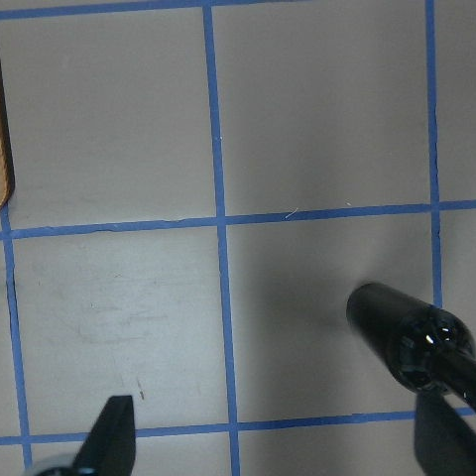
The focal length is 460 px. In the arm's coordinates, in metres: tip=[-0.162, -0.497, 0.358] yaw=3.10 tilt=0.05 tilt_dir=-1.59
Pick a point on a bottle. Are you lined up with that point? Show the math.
Bottle: pixel (425, 346)
Spot straight below the gripper: (247, 273)
Error right in the picture ~ 0.132 m
Error up in the picture ~ -0.036 m
Picture right, in the arm's axes = (cos(yaw), sin(yaw)) = (cos(3.10), sin(3.10)) = (-0.999, 0.042)
Picture up, in the arm's axes = (-sin(yaw), cos(yaw)) = (-0.042, -0.999)
Move = error right * picture right + error up * picture up = 0.132 * (-0.999, 0.042) + (-0.036) * (-0.042, -0.999) = (-0.130, 0.042) m
New position = tip + move = (-0.162, -0.497) + (-0.130, 0.042) = (-0.292, -0.455) m
Distance to move = sqrt((-0.130)**2 + 0.042**2) = 0.137 m
Lined up (within 0.02 m)? 0.137 >= 0.02, so no
